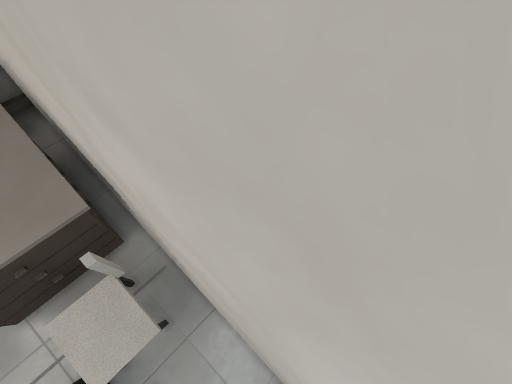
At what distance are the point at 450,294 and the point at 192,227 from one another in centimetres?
34.3

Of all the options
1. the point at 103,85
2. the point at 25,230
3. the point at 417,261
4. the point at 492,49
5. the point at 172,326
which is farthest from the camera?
the point at 172,326

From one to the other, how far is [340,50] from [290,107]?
27 mm

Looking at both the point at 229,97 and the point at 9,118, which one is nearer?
the point at 229,97

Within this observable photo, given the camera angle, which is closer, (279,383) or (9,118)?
(9,118)

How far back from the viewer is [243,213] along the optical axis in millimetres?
193

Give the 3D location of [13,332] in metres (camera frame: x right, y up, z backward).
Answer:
(-1.482, -0.858, -1.618)

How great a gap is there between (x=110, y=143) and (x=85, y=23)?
0.998 ft

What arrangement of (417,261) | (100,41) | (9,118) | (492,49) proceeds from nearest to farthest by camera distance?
(492,49), (417,261), (100,41), (9,118)

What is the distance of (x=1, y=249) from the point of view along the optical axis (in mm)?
1113

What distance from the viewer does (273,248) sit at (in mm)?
195

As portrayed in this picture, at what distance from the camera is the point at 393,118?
2.64 inches

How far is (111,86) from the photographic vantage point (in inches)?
9.03

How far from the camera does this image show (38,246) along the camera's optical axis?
1197mm

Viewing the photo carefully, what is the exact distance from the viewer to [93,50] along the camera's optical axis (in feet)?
0.664

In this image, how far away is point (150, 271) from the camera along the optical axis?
74.74 inches

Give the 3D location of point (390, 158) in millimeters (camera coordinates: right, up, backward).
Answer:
(38, 9, -75)

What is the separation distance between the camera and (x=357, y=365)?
23.2 cm

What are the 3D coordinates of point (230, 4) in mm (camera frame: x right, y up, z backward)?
(-8, 57, -81)

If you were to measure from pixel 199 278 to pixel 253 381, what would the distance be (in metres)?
1.189

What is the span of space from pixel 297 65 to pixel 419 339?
0.136 metres

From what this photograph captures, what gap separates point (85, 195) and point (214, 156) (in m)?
2.232

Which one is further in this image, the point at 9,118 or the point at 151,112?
the point at 9,118
